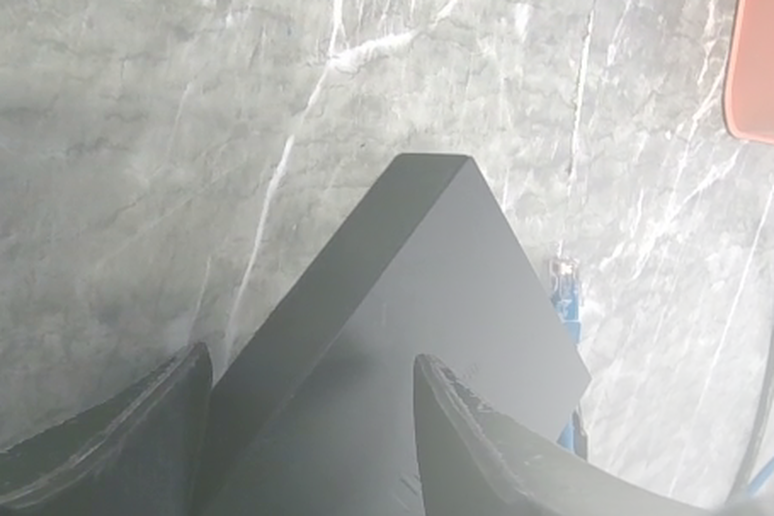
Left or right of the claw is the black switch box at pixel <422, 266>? right
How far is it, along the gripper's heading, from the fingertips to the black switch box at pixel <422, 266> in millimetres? ~23 mm
